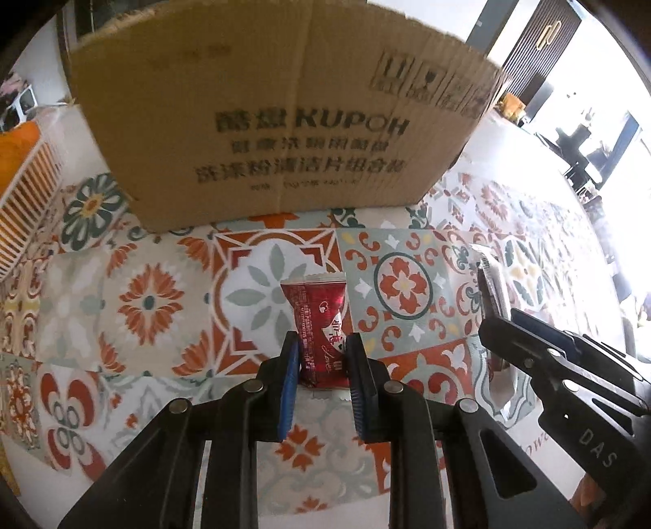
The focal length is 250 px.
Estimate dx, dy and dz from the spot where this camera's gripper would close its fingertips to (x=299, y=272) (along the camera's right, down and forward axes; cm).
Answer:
(-1.6, -3.8, 4.0)

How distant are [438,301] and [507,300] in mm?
67

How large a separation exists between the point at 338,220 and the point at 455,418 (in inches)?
6.36

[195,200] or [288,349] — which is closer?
[288,349]

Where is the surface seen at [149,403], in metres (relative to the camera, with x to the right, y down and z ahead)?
(-0.110, 0.080, 0.116)

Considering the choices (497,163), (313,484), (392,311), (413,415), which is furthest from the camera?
(497,163)

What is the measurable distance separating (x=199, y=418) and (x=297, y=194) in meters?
0.144

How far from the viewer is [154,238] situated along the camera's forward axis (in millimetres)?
159

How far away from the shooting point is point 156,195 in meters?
0.122

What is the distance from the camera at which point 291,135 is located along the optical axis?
0.114m

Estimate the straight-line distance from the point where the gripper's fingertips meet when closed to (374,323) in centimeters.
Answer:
5.0

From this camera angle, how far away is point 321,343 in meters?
0.111

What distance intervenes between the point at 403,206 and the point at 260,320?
0.519ft

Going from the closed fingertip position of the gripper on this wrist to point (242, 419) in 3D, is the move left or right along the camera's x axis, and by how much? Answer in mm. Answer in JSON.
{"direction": "left", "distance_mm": 24}

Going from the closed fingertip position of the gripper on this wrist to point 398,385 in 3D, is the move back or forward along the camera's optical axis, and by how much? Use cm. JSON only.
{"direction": "back", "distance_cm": 5.4}

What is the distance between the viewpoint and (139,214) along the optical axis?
0.130 m

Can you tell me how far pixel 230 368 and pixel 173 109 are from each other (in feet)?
0.470

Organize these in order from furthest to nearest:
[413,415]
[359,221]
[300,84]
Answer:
[359,221] > [300,84] > [413,415]

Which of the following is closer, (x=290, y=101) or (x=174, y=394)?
(x=290, y=101)

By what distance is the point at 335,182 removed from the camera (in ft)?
0.528

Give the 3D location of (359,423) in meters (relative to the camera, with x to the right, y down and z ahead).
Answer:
(0.012, 0.049, 0.073)

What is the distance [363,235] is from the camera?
0.634ft

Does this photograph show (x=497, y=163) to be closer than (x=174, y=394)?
No

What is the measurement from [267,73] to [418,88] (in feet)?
0.245

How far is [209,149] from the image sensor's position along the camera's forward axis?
0.107 meters

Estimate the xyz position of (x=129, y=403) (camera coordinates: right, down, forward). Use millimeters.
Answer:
(-127, 83, 111)

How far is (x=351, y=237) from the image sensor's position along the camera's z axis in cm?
19.0
